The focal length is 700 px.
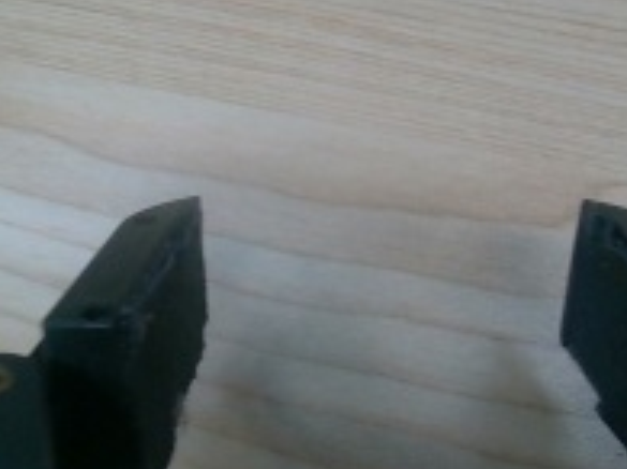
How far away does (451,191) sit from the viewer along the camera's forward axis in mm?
132

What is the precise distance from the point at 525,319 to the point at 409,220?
0.03m

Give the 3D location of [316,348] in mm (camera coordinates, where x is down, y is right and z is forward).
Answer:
(19, 1, 118)

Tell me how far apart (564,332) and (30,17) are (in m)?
0.13

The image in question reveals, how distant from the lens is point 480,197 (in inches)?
5.16

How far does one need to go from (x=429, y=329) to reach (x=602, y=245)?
0.130 ft

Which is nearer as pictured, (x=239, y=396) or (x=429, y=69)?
(x=239, y=396)

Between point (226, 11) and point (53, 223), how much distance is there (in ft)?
0.20

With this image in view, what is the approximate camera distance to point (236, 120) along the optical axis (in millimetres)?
142

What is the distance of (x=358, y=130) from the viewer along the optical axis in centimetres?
14.0

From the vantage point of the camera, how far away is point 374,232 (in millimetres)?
128

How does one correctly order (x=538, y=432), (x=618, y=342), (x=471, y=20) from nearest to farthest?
(x=618, y=342)
(x=538, y=432)
(x=471, y=20)

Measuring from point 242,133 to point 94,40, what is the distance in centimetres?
4.4

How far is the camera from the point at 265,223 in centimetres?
13.0

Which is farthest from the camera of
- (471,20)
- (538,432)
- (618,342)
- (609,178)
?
(471,20)

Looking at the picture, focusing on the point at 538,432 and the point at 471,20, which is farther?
the point at 471,20

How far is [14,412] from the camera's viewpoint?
0.06m

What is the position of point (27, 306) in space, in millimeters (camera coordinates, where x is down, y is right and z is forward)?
(13, -50, 123)

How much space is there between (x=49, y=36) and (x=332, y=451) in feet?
0.36

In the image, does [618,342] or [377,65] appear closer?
[618,342]

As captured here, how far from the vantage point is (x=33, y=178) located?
0.448ft

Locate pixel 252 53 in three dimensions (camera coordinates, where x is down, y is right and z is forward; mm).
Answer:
(-39, -13, 151)

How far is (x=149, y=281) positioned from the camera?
3.02 inches
